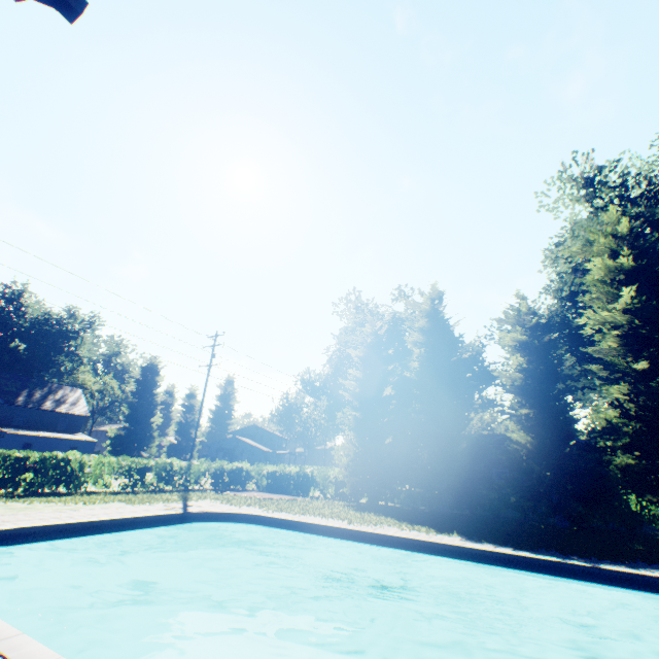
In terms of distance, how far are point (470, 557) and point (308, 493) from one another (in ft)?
53.7

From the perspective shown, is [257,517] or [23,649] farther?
[257,517]

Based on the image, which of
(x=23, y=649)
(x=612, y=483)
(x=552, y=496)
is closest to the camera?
(x=23, y=649)

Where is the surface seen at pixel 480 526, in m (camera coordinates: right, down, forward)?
(6.38, 8.34, 13.94)

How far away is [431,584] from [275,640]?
16.0 feet

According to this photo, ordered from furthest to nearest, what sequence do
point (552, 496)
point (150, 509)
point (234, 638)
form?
point (552, 496), point (150, 509), point (234, 638)

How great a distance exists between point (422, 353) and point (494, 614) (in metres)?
12.4

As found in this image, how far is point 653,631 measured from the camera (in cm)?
776

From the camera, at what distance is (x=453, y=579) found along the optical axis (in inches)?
388

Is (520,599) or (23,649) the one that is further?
(520,599)

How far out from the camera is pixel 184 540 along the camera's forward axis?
497 inches

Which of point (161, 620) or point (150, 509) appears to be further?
point (150, 509)

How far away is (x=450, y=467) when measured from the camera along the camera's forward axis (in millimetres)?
17062

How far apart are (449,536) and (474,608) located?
7.19 ft

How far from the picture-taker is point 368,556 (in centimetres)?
1113

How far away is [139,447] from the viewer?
43.6 metres

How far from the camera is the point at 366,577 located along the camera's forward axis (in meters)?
10.9

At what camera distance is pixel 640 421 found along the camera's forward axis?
1546 centimetres

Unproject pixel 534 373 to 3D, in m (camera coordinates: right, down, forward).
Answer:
(10.96, 2.33, 17.58)

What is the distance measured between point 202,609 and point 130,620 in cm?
229

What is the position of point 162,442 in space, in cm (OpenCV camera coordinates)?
(-3790, 2554, 7462)

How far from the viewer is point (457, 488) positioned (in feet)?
54.7

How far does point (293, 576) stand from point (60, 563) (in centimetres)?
726
